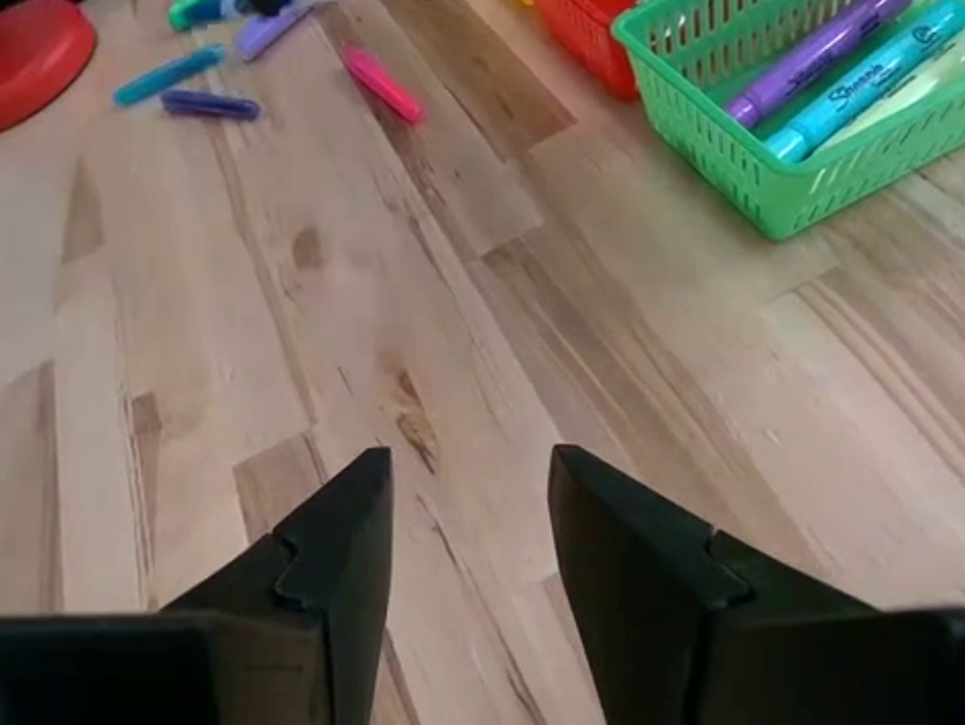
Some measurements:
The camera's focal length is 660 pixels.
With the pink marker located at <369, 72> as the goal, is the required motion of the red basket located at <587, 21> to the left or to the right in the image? left
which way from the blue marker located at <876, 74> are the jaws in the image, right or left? left
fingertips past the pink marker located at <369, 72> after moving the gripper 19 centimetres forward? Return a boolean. false
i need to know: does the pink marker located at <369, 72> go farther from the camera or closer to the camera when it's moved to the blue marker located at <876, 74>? closer
